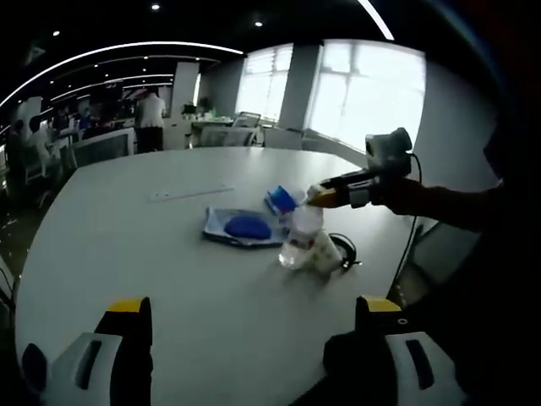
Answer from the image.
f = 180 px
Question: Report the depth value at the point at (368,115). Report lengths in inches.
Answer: roughly 69.2 inches

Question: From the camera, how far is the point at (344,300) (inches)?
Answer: roughly 11.7 inches

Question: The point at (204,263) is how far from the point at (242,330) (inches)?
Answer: roughly 6.0 inches

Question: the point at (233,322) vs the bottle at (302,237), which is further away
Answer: the bottle at (302,237)

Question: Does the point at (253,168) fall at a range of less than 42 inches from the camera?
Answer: yep

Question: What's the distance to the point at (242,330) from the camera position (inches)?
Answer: roughly 9.3 inches

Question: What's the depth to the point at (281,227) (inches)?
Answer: roughly 19.0 inches

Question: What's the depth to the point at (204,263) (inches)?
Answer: roughly 13.1 inches

